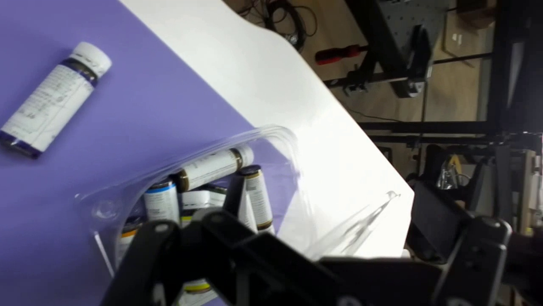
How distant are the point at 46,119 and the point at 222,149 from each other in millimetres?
137

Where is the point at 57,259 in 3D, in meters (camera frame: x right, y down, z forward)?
(-0.149, 0.072, 0.215)

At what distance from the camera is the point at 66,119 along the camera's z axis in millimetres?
197

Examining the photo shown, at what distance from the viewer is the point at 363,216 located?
0.51 m

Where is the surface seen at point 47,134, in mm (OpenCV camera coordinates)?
(-136, -12, 188)

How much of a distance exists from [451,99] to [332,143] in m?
2.97

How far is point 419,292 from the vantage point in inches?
3.30

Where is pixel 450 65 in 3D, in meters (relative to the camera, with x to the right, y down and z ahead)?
(1.602, -0.804, 2.818)

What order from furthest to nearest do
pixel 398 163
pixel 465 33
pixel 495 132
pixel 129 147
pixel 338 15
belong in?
pixel 465 33 → pixel 398 163 → pixel 338 15 → pixel 495 132 → pixel 129 147

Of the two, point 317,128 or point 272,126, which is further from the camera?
point 317,128

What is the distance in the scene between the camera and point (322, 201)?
424 mm

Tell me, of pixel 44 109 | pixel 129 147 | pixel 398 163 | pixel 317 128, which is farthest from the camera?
pixel 398 163

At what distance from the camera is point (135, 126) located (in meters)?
0.24

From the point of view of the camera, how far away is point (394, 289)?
85mm

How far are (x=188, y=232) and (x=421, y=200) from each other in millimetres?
110

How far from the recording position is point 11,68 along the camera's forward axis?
191mm

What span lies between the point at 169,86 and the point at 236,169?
0.09 meters

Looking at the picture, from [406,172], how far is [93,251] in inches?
88.40

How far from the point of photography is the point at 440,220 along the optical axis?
13.5 centimetres

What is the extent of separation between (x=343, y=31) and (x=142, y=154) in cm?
161.0

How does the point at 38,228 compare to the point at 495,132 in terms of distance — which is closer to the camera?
the point at 38,228

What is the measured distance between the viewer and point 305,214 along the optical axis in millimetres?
401

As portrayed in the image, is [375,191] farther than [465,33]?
No
